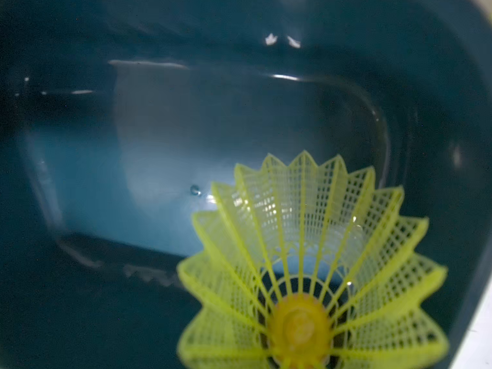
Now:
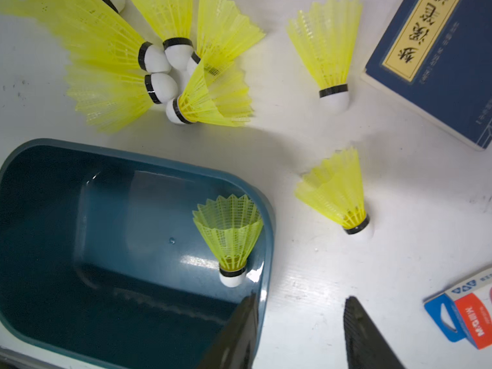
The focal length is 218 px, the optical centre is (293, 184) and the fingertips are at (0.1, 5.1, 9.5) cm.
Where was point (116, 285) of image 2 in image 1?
[127, 262]
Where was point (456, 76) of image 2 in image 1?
out of view
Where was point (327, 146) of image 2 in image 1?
out of view
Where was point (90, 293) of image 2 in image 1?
[89, 276]
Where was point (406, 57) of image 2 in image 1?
out of view
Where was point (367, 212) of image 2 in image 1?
out of view
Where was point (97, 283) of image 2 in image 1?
[96, 260]
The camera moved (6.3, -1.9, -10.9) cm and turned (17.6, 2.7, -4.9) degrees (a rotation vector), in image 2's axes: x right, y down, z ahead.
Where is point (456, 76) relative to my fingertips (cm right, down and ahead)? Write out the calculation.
Same point in image 1: out of view, so can't triangulate
Depth ≈ 19.4 cm
Right of the camera ≈ 14.5 cm
Down from the camera ≈ -9.0 cm
Offset = (right, down, depth) - fingertips = (14.5, -9.0, 19.4) - (0.1, 5.1, 9.5) = (14.4, -14.1, 9.9) cm
Between the fingers? no
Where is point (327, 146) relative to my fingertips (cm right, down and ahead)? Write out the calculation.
Same point in image 1: out of view, so can't triangulate
Depth ≈ 21.4 cm
Right of the camera ≈ 3.4 cm
Down from the camera ≈ -3.5 cm
Offset = (right, down, depth) - fingertips = (3.4, -3.5, 21.4) - (0.1, 5.1, 9.5) = (3.3, -8.6, 11.9) cm
Between the fingers? no
